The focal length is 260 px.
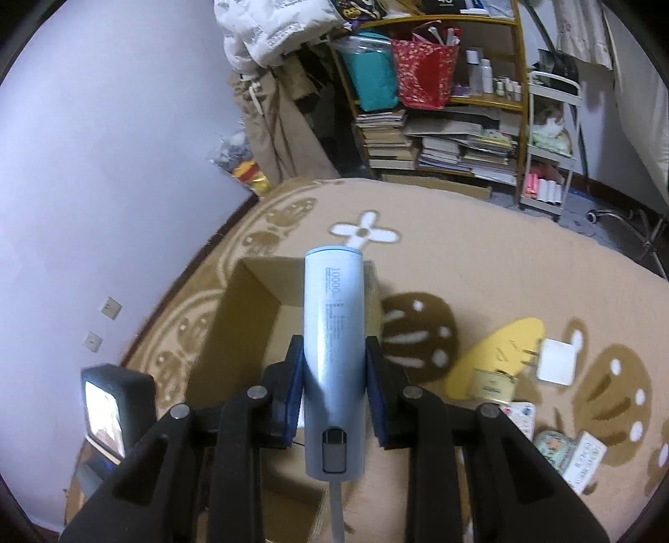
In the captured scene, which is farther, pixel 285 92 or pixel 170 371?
pixel 285 92

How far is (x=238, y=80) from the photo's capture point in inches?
29.93

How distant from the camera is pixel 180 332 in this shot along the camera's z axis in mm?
402

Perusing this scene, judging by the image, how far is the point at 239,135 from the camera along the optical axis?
1024 mm

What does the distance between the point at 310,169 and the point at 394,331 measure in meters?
0.999

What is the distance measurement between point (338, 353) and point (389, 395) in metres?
0.030

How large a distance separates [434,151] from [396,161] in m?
0.173

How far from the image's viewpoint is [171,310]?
44.8 cm

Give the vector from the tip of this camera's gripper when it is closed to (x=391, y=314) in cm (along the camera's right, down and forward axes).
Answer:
(6.8, 0.8, 16.9)

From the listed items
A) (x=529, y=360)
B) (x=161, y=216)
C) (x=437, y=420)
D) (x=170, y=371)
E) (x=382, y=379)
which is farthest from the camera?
(x=161, y=216)

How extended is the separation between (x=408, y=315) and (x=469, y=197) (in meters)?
0.252

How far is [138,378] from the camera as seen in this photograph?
0.374 ft

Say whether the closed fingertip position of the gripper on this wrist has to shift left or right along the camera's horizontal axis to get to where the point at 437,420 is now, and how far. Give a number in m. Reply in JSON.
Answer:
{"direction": "right", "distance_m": 0.030}

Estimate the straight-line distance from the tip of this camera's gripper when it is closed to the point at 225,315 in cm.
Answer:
15.7

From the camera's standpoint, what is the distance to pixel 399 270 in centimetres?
33.1

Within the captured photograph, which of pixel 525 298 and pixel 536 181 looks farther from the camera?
pixel 536 181

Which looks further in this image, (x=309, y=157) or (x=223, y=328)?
(x=309, y=157)

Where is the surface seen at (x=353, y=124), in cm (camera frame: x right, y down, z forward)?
(8.6, -64.0, 94.3)

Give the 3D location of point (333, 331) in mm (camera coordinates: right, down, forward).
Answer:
(0, 22, 106)

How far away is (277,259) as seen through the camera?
246 millimetres

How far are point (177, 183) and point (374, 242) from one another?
1.037 meters

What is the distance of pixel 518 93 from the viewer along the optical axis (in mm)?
531

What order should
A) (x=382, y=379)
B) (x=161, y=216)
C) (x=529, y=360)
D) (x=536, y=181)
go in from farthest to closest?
1. (x=161, y=216)
2. (x=536, y=181)
3. (x=529, y=360)
4. (x=382, y=379)

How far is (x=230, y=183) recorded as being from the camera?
46.35 inches

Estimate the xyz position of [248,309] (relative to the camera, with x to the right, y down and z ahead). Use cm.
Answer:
(-9.5, 3.6, 27.6)

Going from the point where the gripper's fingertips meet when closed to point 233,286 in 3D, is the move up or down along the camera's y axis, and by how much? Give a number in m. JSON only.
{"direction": "up", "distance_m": 0.027}

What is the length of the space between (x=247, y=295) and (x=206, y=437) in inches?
8.60
